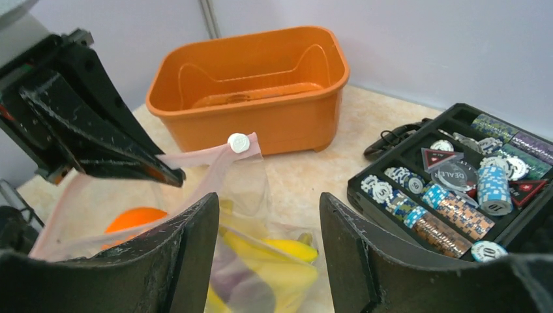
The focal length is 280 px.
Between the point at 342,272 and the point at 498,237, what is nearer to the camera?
the point at 342,272

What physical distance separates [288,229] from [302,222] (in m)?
0.03

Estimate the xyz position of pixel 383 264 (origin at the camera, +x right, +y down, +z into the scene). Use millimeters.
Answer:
(24, 24, 64)

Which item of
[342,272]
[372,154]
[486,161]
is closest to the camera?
[342,272]

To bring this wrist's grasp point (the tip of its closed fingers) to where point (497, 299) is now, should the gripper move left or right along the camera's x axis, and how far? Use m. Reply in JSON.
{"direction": "right", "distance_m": 0.032}

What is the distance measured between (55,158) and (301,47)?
0.59 meters

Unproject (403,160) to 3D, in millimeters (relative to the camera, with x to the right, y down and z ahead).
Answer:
(226, 3, 499)

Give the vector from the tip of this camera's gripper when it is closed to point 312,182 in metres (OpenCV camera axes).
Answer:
(0.075, 0.027, 0.406)

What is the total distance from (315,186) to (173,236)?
0.48 meters

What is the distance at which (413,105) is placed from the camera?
2.209 ft

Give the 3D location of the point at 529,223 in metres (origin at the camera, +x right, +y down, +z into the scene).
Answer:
(0.353, 0.091, 0.390)

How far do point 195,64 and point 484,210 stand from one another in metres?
0.65

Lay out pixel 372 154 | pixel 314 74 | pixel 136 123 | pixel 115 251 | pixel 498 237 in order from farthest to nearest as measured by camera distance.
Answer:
pixel 314 74
pixel 372 154
pixel 498 237
pixel 136 123
pixel 115 251

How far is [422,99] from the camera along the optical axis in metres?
0.69

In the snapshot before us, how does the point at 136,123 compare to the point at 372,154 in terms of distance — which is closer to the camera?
the point at 136,123

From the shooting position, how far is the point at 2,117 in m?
0.17

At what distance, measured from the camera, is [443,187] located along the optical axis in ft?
1.43

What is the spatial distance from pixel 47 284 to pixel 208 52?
70.4 centimetres

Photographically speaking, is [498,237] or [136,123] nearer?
[136,123]

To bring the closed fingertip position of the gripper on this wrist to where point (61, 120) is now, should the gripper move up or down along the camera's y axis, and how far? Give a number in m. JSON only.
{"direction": "up", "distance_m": 0.044}

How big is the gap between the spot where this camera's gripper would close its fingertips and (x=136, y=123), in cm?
13.7

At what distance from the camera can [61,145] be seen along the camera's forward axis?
20.0 centimetres

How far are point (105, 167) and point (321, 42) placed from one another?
55.4 cm

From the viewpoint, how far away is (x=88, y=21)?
2.259 ft

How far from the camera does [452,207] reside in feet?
1.34

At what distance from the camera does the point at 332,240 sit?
0.12 metres

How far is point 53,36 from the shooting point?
182 millimetres
